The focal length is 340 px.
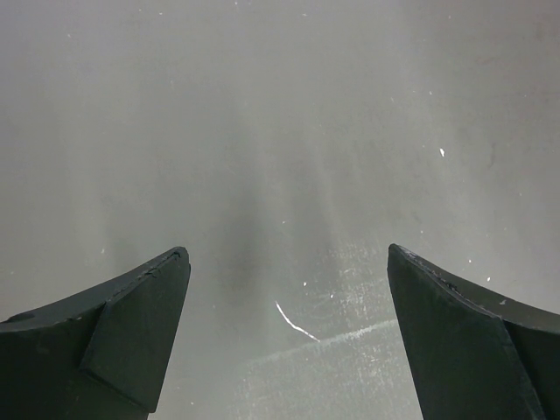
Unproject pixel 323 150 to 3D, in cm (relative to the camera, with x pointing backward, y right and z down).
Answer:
(-25.7, 2.9, -4.5)

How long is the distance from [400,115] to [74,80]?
24.2 centimetres

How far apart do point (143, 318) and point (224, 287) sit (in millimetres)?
125

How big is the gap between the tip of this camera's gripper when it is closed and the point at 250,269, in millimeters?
89

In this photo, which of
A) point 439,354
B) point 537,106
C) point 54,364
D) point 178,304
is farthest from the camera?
point 537,106

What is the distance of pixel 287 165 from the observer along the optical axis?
0.819ft

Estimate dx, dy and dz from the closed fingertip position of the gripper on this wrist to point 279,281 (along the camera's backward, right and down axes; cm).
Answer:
(-8.5, -0.4, 2.9)

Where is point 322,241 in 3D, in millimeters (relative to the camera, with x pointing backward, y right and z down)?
(-245, 27, 22)

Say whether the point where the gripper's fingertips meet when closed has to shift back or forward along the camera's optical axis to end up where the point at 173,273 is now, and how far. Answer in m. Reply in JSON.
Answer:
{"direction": "back", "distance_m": 0.020}

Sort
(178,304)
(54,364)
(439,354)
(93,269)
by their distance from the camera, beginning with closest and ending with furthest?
(54,364) → (439,354) → (178,304) → (93,269)

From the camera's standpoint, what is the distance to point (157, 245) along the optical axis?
22.4cm

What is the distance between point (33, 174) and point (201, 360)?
0.160 m

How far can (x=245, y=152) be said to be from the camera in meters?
0.246

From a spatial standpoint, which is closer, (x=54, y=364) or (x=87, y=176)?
(x=54, y=364)

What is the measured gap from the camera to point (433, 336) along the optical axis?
0.100 metres

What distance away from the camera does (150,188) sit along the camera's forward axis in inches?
9.02

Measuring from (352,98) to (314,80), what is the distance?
3.3 cm

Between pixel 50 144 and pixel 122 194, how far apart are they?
57 mm

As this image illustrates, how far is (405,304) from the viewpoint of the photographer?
12.5 cm

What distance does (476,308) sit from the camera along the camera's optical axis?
0.261ft

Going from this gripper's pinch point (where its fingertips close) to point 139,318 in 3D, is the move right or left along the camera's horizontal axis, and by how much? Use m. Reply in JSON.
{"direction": "left", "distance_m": 0.044}

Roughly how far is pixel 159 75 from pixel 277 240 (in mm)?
145

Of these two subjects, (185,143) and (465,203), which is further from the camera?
(465,203)

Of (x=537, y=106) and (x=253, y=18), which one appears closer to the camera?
(x=253, y=18)

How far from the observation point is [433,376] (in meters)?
0.101

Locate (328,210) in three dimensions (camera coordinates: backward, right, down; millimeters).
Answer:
(-250, 32, 0)

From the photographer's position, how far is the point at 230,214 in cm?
23.6
